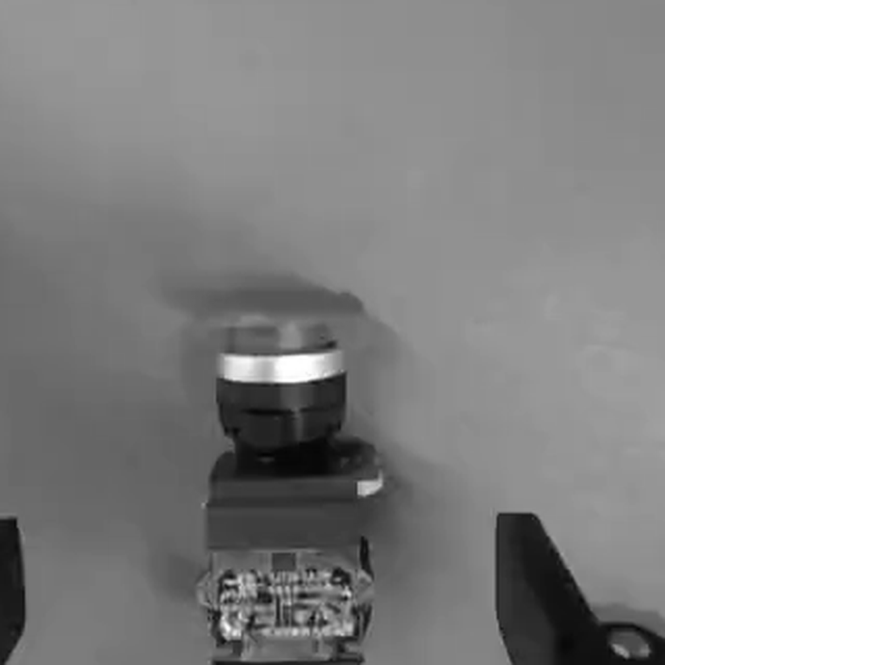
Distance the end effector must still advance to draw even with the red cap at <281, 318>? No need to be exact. ~2 cm
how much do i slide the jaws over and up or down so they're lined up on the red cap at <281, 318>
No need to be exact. right by 0 cm, then up by 4 cm
